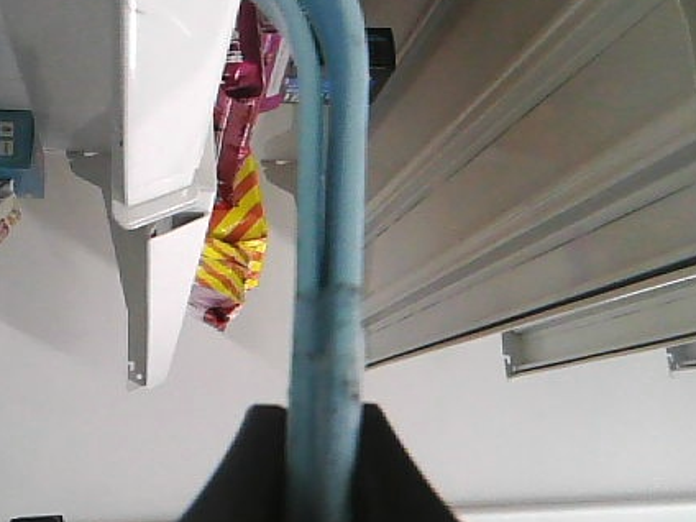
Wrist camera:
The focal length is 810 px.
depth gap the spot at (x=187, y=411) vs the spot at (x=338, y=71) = 1137 mm
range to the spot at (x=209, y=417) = 1243 mm
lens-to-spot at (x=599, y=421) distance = 1392 mm
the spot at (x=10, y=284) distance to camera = 1185 mm
